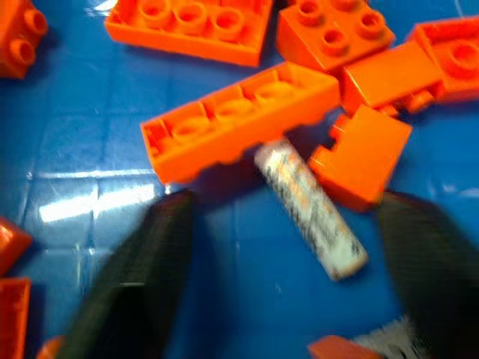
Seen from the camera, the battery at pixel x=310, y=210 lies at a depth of 9.0 cm.
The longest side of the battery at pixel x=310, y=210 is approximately 4.8 cm.
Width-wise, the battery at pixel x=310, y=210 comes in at 1.3 cm.
